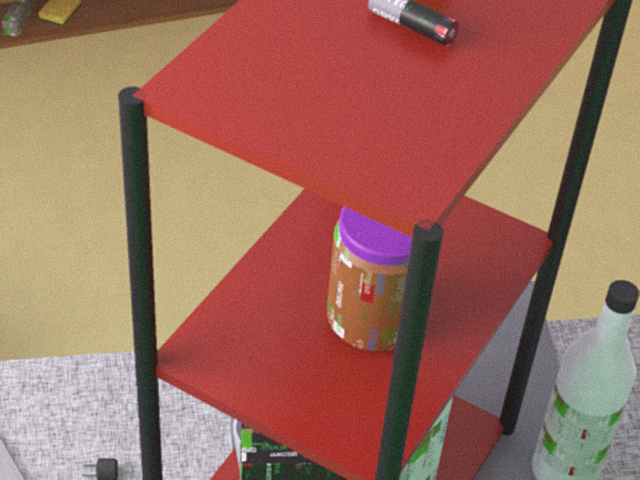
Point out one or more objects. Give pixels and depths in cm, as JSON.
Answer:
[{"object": "battery", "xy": [417, 19], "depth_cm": 102.8}, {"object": "charger", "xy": [103, 469], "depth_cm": 146.6}]

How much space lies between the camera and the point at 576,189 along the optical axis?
1273mm

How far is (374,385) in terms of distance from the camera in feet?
3.90

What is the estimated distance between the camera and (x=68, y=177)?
308.2cm

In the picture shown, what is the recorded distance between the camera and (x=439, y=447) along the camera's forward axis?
141.4cm

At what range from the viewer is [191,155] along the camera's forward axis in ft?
10.36

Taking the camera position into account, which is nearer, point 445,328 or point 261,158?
point 261,158

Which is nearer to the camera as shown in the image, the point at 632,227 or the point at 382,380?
the point at 382,380

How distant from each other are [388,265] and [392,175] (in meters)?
0.21

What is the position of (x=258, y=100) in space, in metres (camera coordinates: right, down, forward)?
(-0.044, -0.101, 0.976)

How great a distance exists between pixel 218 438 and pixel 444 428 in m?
0.28

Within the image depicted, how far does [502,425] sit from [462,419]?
0.05m

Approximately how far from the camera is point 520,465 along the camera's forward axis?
5.010 ft

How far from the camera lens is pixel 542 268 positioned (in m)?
1.36

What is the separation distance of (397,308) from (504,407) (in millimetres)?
404

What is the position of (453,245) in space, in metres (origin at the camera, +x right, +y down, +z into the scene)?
(0.130, 0.005, 1.315)

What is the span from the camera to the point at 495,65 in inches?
40.20
